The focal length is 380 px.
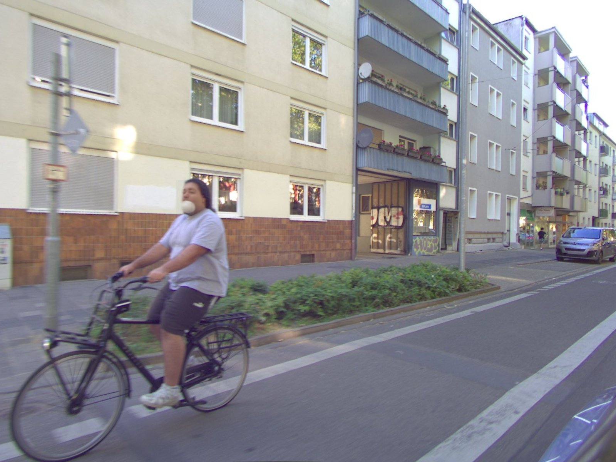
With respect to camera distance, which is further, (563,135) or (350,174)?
(563,135)

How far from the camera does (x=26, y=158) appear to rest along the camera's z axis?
8.11 m

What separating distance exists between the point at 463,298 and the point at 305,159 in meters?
7.44

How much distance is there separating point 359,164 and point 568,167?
1100 inches

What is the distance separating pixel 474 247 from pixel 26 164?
77.6 ft

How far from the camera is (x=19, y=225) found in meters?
7.92

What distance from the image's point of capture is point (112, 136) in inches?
371

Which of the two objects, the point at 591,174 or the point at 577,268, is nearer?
the point at 577,268

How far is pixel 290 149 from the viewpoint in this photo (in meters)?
13.8

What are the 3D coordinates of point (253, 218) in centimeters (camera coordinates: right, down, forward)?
(-184, -40, 1262)

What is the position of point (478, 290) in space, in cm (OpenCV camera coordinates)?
(442, 148, 1034)

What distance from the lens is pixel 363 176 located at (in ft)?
64.0

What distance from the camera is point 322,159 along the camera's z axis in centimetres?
1498

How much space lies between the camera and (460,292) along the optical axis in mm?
9632

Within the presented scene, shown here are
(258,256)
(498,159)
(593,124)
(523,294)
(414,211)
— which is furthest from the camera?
(593,124)

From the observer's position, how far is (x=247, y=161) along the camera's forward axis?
1243 cm

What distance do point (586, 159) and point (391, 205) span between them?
33117 mm

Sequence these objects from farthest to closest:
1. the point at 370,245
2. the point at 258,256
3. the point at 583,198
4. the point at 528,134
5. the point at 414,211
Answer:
the point at 583,198
the point at 528,134
the point at 370,245
the point at 414,211
the point at 258,256

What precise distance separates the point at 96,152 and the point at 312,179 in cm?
782

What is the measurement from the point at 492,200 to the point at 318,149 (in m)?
17.5

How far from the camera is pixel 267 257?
516 inches

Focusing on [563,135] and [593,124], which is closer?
[563,135]

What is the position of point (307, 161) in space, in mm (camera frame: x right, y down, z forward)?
(-50, -2515, 14429)
